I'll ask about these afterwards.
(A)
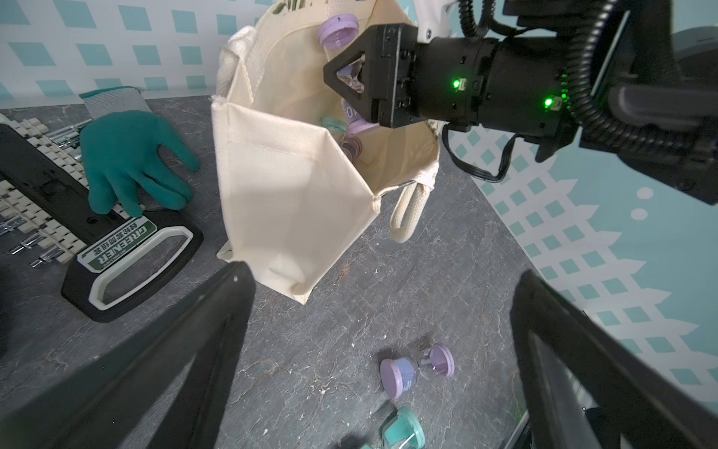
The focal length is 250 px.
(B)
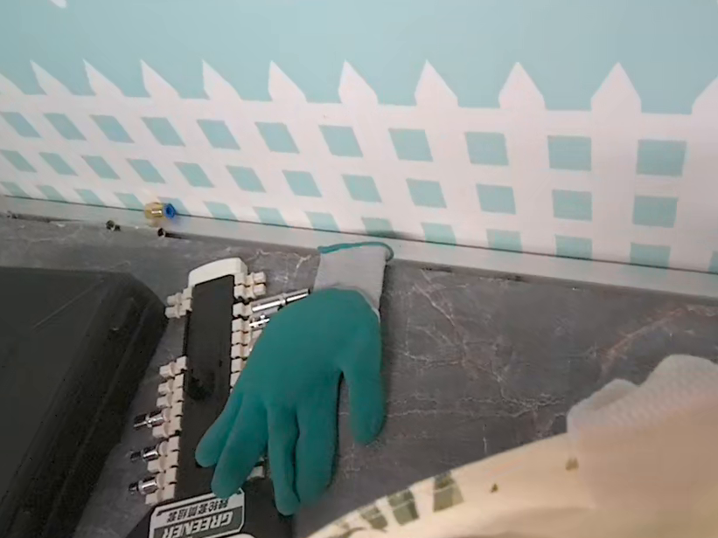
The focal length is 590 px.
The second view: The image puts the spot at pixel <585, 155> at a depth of 0.39 m.
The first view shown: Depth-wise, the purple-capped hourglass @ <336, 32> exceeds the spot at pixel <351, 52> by 0.04 m.
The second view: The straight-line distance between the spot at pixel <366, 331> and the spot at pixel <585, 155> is 0.20 m.
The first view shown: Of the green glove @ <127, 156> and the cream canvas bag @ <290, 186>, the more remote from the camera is the green glove.
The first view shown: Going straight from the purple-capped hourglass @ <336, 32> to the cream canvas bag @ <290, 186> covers 0.17 m.
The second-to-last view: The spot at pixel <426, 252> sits 0.51 m from the camera.
